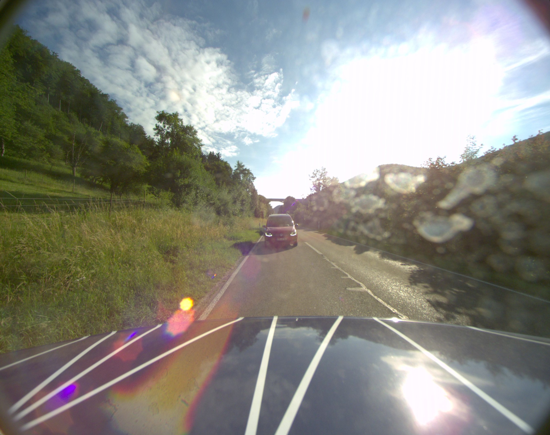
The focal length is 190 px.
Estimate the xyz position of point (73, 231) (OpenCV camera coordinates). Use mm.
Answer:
(-5903, 344, 5631)

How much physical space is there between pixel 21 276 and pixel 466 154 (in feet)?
48.6

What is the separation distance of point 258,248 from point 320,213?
90.8 feet

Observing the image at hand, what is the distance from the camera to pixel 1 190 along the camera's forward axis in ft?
38.0

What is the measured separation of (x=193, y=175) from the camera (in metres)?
14.4

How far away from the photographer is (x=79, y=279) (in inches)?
143

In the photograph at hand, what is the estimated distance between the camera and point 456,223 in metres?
7.93

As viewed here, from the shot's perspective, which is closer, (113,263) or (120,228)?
(113,263)

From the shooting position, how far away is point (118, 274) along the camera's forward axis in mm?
3630

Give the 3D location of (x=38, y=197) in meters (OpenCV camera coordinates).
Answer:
(-14.05, -1.33, 11.42)

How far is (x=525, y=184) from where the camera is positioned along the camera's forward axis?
6290mm

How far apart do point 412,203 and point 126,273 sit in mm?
11238

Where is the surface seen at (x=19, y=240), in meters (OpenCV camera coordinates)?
(-6.01, 0.48, 4.52)

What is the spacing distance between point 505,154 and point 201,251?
1252cm

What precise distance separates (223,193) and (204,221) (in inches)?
363

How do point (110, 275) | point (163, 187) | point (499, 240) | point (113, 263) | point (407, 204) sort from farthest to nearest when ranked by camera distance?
point (163, 187), point (407, 204), point (499, 240), point (113, 263), point (110, 275)

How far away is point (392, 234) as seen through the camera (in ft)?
48.8

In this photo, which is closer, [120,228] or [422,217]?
[120,228]

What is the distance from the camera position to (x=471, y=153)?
875cm

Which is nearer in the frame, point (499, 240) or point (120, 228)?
point (120, 228)

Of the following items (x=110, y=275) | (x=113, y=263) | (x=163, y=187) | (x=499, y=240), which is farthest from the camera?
(x=163, y=187)

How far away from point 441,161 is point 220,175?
20.5 m

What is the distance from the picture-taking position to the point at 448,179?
8.07 meters
